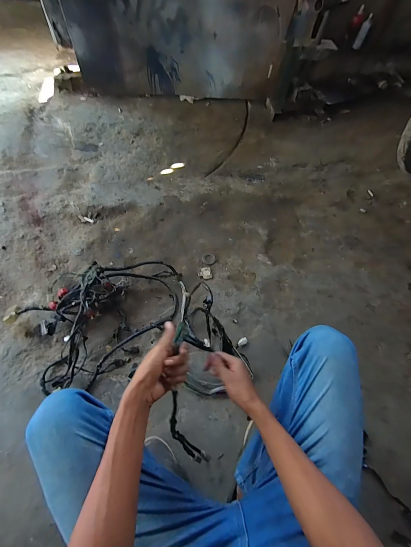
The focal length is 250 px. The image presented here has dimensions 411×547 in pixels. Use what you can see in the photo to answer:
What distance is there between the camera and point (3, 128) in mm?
1343

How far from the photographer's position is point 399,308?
0.919 meters

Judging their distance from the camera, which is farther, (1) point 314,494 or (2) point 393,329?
(2) point 393,329

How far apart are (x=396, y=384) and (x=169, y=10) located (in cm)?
184.7

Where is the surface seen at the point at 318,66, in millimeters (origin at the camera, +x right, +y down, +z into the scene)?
(774, -1419, 1694)

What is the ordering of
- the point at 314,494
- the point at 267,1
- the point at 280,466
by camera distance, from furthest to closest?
the point at 267,1 > the point at 280,466 > the point at 314,494

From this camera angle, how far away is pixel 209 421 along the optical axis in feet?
2.375

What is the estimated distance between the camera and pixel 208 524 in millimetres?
414

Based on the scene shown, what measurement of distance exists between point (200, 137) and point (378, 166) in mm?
979

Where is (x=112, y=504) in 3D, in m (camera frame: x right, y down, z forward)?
(-0.130, 0.325, 0.348)

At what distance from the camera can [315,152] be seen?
135.3 cm

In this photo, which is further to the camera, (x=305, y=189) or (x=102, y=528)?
(x=305, y=189)

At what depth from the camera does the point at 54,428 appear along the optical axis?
391 millimetres

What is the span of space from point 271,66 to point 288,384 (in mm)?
1680

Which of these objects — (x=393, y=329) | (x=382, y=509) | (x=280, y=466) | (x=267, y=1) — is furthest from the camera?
(x=267, y=1)

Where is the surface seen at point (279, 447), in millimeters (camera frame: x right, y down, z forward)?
(128, 301, 429)

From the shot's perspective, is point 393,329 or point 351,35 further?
point 351,35

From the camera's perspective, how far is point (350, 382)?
0.470 metres

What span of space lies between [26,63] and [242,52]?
145.7cm

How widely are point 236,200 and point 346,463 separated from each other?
40.21 inches

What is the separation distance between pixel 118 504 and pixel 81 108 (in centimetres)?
174.8

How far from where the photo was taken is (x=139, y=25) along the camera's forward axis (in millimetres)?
1230

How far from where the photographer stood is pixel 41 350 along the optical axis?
0.794m
